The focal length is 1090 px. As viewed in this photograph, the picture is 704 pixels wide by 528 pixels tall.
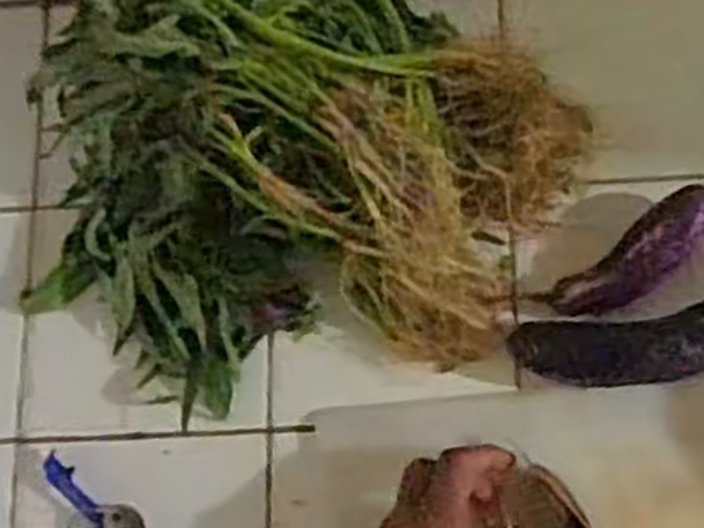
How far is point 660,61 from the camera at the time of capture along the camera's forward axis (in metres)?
0.738

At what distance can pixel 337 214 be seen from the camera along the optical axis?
0.652 m

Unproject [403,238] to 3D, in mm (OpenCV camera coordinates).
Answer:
(30, -14, 639)

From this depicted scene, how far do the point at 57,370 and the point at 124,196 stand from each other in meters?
0.118

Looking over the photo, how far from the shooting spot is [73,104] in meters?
0.691

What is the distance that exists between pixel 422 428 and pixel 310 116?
0.644 ft

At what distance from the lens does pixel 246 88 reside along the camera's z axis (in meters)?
0.639

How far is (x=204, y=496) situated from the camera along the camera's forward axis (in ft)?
2.168

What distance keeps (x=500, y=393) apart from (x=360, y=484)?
103 mm

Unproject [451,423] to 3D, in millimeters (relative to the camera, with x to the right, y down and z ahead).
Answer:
(61, 98, 663)

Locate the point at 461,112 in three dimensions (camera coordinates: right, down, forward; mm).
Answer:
(66, -89, 659)

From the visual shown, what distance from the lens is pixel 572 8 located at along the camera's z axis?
762 millimetres

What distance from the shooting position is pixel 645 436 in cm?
64.6

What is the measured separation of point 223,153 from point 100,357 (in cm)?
15.4

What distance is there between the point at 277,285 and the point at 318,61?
0.449ft

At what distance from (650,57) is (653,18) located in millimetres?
30

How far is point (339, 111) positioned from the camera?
632 millimetres

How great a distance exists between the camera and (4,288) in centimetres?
73.8
